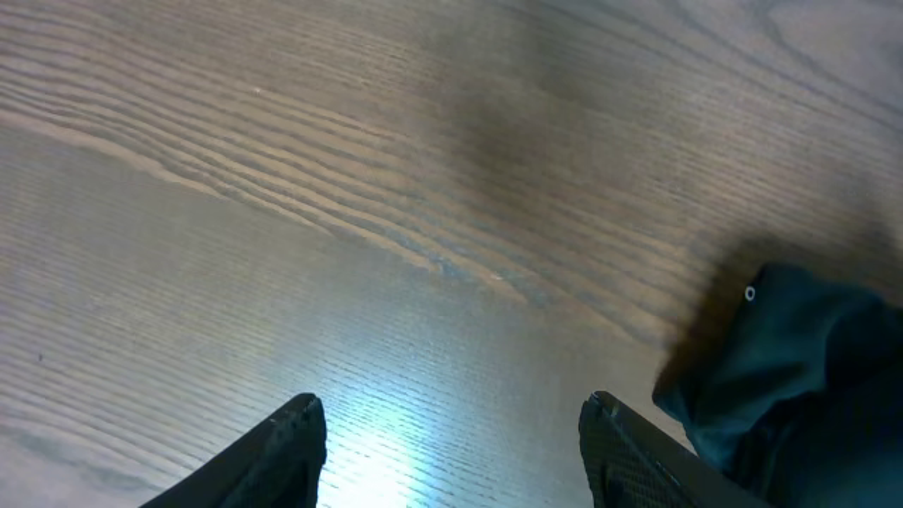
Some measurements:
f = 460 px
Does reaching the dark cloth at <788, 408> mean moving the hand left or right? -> Right.
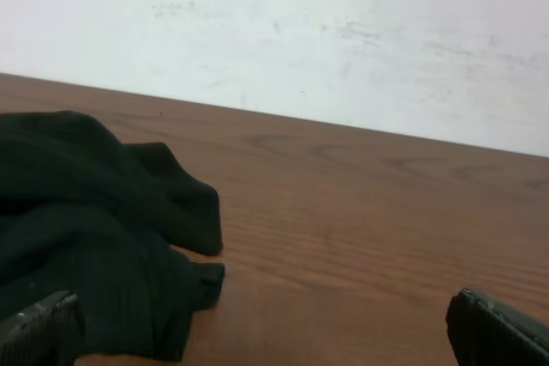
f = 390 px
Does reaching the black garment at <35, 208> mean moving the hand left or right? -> Left.
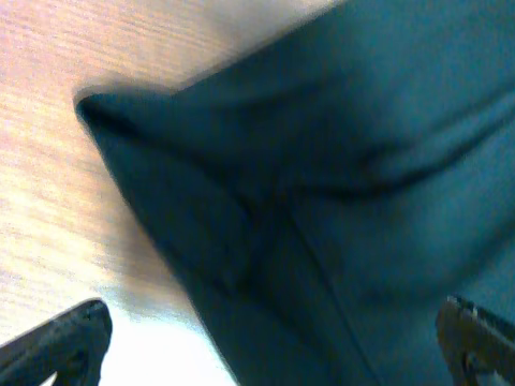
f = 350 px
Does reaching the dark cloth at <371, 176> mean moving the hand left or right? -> Right.
